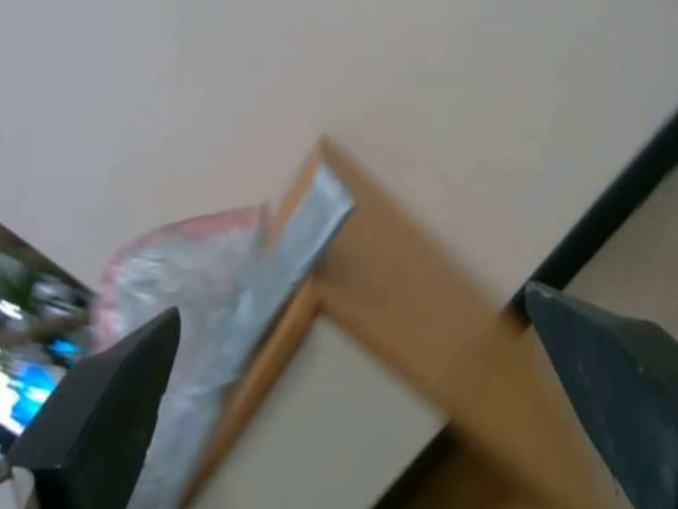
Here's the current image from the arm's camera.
[INFO] the spot at pixel (65,82) rearward offset from the spot at pixel (118,313): 217 mm
[INFO] depth reading for the spot at pixel (307,97): 677 mm
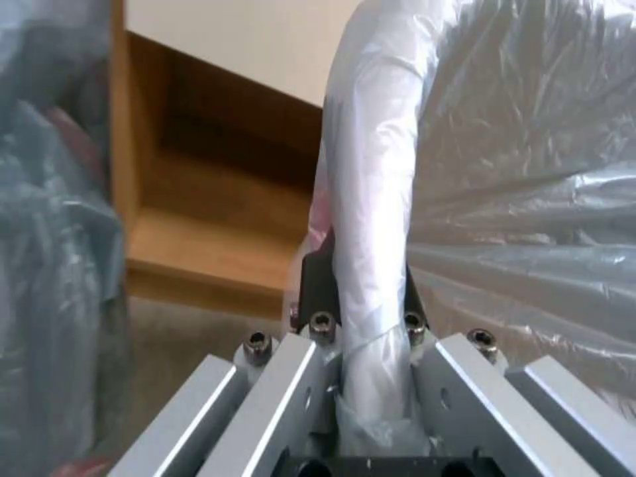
[INFO] the spot at pixel (158,237) rearward offset from the spot at pixel (96,364): 95 mm
[INFO] depth reading for the spot at pixel (442,420): 85 mm
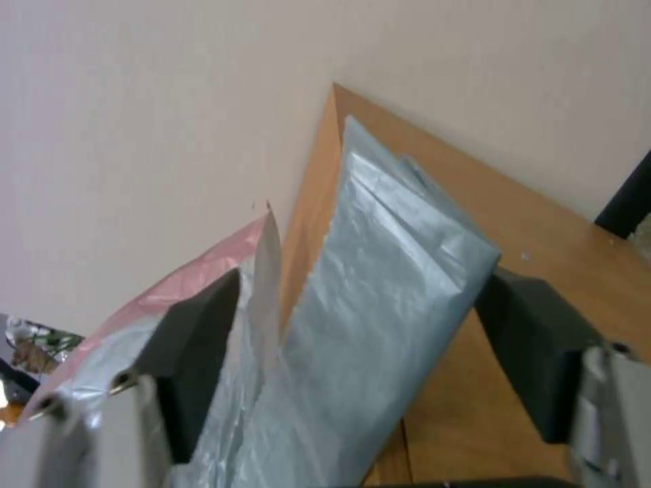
[INFO] depth reading for the spot at pixel (147,59): 371 mm
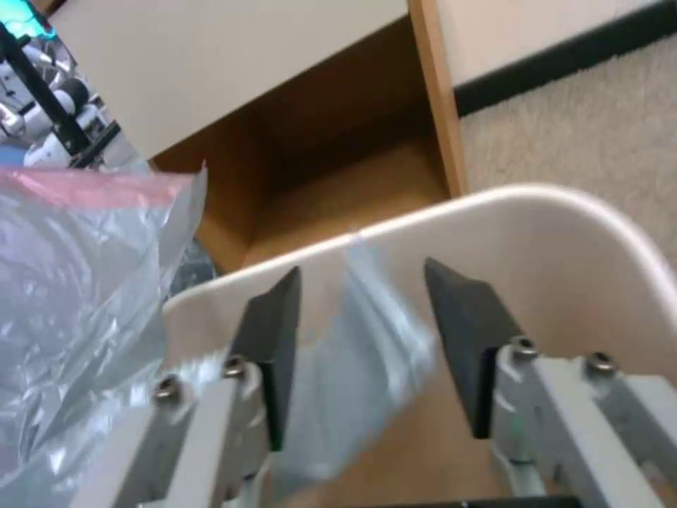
[INFO] depth reading for the spot at pixel (154,76): 412 mm
